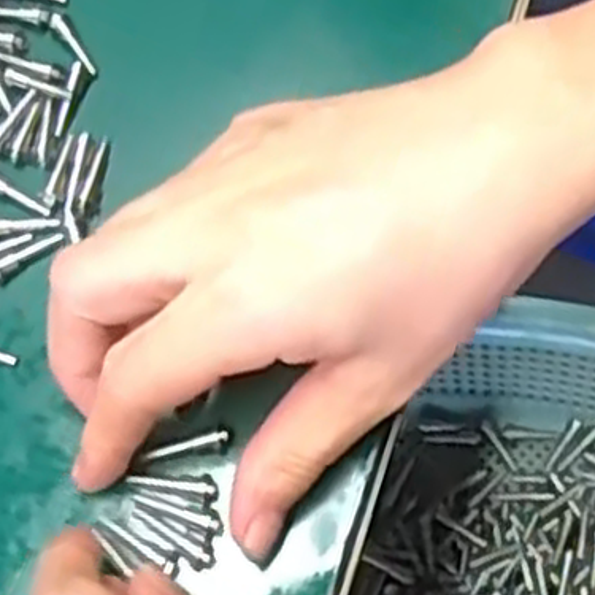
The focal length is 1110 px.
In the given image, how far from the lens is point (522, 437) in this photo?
46.5cm

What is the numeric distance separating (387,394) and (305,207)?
0.051 meters

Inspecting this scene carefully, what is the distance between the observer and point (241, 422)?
11.73 inches

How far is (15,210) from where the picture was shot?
0.324 metres

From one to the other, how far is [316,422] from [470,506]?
20.0cm

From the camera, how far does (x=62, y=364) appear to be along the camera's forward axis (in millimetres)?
286

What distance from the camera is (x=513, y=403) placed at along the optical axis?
466 millimetres

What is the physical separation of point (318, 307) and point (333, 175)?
0.031 meters

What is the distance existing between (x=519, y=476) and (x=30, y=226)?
23.6 centimetres

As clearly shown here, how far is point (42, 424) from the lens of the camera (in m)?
0.306

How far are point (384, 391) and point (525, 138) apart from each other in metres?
0.069

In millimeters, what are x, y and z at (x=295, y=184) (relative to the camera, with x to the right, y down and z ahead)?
(0, -26, 254)

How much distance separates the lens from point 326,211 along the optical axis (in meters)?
0.250

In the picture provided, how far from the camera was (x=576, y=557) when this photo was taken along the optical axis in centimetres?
42.9

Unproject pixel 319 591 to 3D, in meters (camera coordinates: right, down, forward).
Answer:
(0.006, 0.074, 0.287)

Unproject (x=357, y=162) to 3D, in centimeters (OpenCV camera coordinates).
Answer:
(1.4, -3.2, 25.7)

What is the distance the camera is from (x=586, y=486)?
1.476ft
